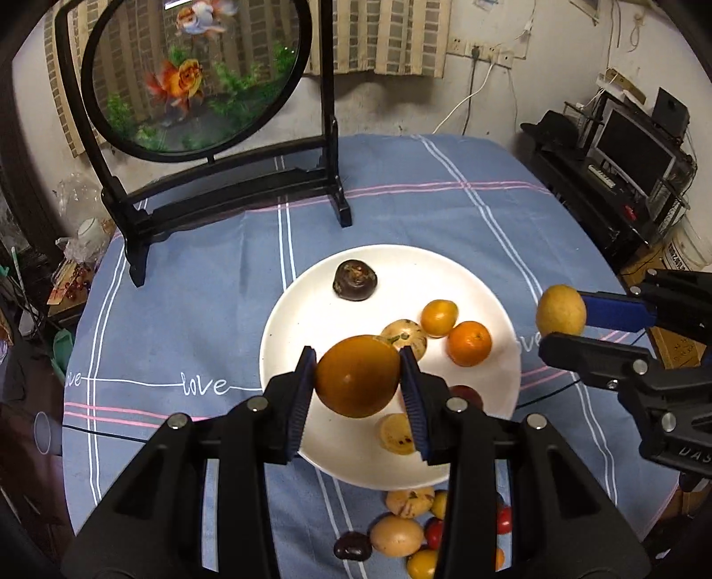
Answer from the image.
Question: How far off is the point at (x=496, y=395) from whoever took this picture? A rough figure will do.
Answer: I'd estimate 23 centimetres.

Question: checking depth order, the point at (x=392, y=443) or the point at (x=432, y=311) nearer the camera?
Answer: It looks like the point at (x=392, y=443) is nearer.

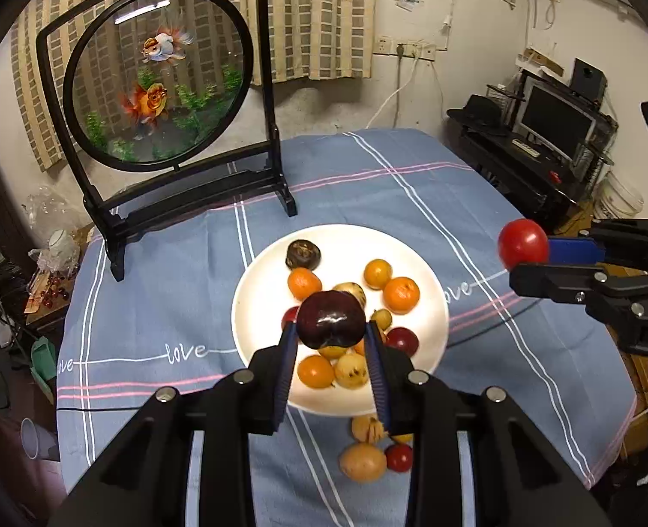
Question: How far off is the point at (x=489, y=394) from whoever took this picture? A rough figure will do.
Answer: I'd estimate 6 centimetres.

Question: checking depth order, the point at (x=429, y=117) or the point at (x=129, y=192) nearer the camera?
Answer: It looks like the point at (x=129, y=192) is nearer.

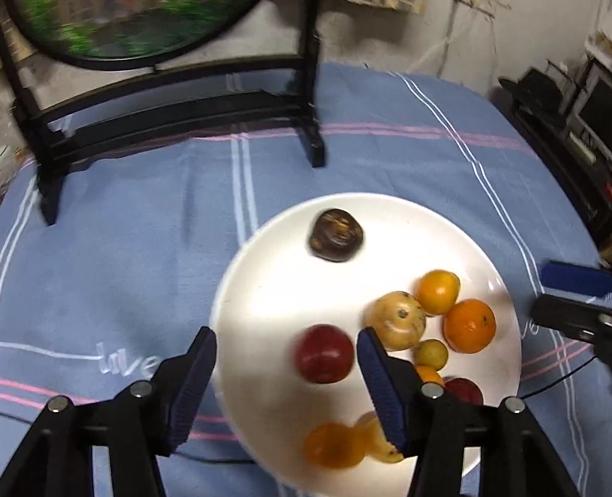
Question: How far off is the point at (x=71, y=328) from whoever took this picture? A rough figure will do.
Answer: I'd estimate 20 centimetres.

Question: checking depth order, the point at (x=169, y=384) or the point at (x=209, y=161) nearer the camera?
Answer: It looks like the point at (x=169, y=384) is nearer.

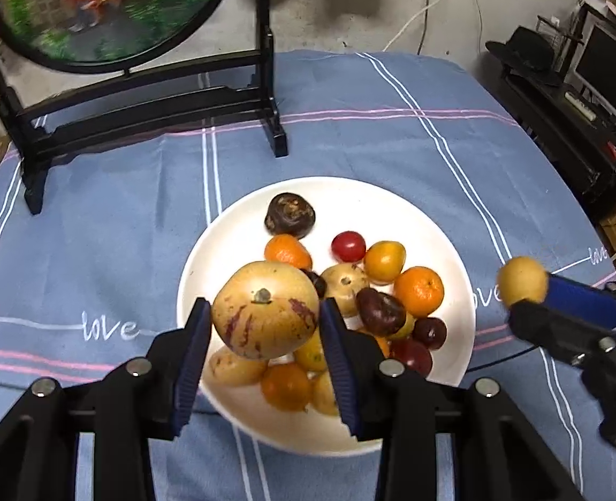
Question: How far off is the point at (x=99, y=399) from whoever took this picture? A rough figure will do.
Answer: I'd estimate 6 centimetres.

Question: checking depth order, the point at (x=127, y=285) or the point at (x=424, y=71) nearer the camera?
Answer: It looks like the point at (x=127, y=285) is nearer.

